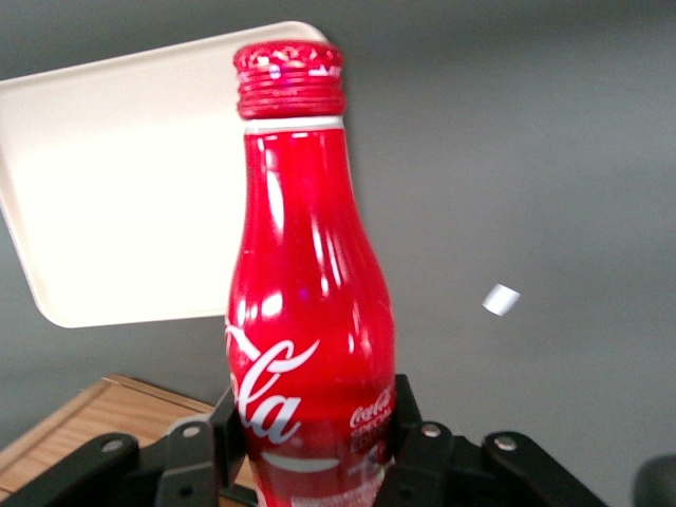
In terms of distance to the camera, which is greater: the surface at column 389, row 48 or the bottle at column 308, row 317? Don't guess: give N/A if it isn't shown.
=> surface at column 389, row 48
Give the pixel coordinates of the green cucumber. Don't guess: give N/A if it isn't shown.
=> N/A
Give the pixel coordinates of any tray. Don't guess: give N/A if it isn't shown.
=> column 127, row 190
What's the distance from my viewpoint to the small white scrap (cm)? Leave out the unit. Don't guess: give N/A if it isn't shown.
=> 39.8
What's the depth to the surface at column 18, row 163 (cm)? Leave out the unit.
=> 43.3
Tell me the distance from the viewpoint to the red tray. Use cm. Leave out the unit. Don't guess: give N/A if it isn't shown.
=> N/A
